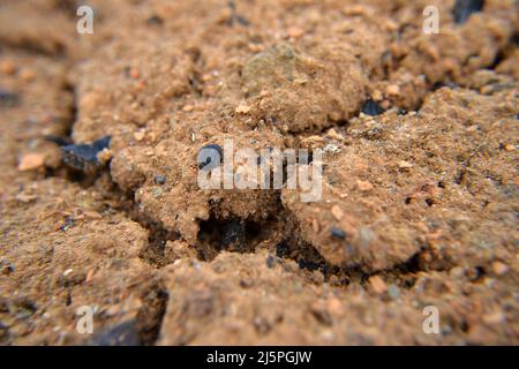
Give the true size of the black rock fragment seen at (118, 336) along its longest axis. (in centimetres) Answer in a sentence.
The actual length of the black rock fragment seen at (118, 336) is close to 1.2 cm.
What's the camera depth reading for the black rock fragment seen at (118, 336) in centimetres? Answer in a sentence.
The distance between the lens and the black rock fragment seen at (118, 336) is 11.7 cm.
